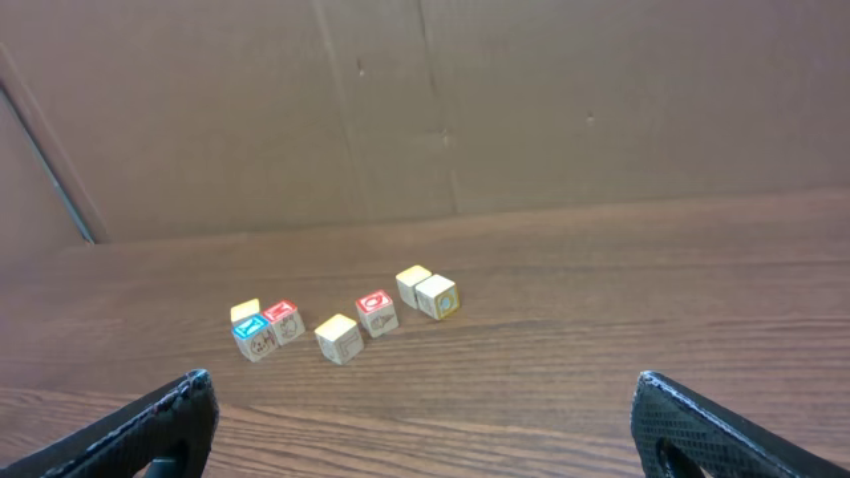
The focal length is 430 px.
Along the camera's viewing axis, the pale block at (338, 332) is 0.390 m out.
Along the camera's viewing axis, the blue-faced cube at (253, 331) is 0.420 m out.
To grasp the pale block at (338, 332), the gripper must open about 0.038 m.
